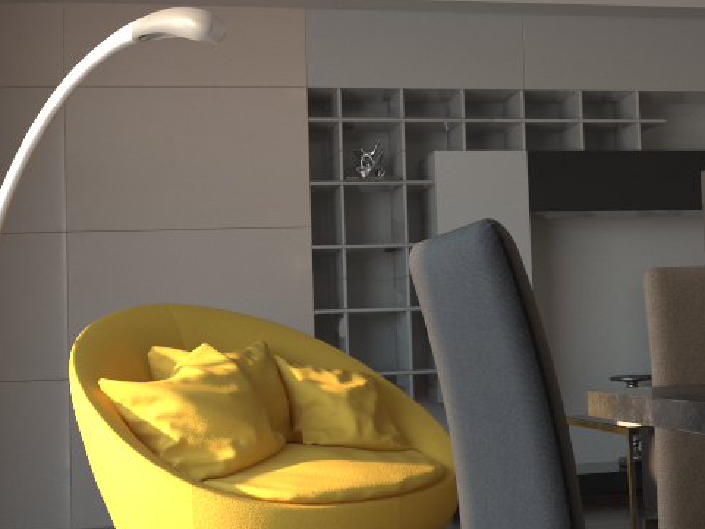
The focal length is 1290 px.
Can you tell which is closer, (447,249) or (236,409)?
(447,249)

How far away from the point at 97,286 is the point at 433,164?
177cm

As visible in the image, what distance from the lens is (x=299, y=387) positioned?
4850 millimetres

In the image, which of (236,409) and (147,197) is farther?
(147,197)

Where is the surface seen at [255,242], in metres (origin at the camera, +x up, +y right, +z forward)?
(0.11, -0.47, 6.39)

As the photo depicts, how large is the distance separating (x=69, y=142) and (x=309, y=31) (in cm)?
129

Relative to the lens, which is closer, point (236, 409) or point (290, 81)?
point (236, 409)

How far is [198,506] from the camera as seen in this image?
3943mm

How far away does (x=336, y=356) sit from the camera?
5295mm

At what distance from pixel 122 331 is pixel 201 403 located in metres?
0.62

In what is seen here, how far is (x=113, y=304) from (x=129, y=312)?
4.75 ft

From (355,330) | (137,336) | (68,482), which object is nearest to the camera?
(137,336)

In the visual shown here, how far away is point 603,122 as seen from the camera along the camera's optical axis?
22.0 feet

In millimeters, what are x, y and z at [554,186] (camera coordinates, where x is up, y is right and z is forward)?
(405, 1054, 6647)

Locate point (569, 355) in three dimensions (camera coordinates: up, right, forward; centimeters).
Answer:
(-50, 119, 700)

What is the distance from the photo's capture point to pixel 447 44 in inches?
260

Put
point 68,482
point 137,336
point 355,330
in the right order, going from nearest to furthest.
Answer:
point 137,336 < point 68,482 < point 355,330

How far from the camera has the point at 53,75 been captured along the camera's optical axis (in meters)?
6.30

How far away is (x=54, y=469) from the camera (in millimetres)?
6194

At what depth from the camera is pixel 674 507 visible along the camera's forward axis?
7.59 feet

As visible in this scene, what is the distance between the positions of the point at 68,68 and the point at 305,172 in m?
1.23

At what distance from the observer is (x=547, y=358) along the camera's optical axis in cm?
121

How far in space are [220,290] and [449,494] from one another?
7.01ft
